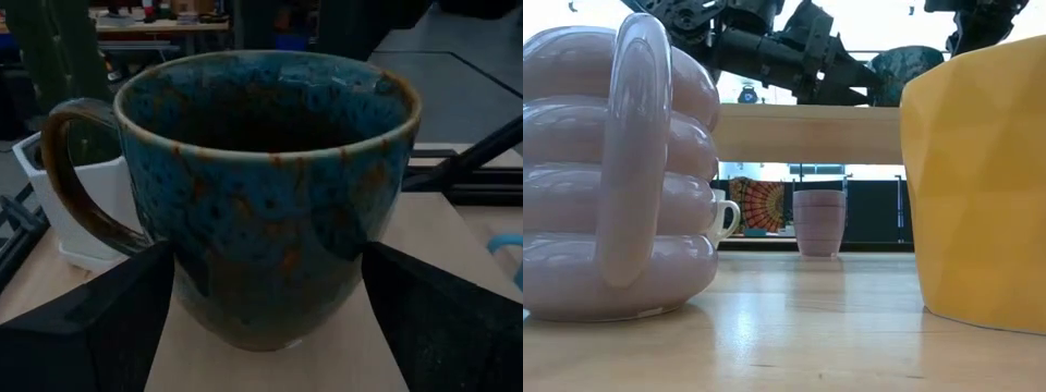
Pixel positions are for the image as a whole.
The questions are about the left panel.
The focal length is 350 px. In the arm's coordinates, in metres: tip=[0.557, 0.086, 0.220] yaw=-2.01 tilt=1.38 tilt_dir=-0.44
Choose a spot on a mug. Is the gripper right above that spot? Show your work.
Mug: at (268, 196)
Spot straight below the gripper: (274, 324)
Error right in the picture ≈ -0.003 m
Error up in the picture ≈ -0.012 m (as if seen from straight overhead; perspective puts the point's pixel above the landing spot)
Picture right, in the arm's axes = (cos(yaw), sin(yaw)) = (cos(-2.01), sin(-2.01)) = (-0.425, -0.905)
Picture up, in the arm's axes = (-sin(yaw), cos(yaw)) = (0.905, -0.425)
Move = error right × picture right + error up × picture up = -0.003 × (-0.425, -0.905) + (-0.012) × (0.905, -0.425) = (-0.010, 0.008) m
New position = tip + move = (0.557, 0.086) + (-0.010, 0.008) = (0.547, 0.094) m
Length of the move = √((-0.010)² + 0.008²) = 0.013 m
Lined up (within 0.02 m)? 0.013 < 0.02, so yes
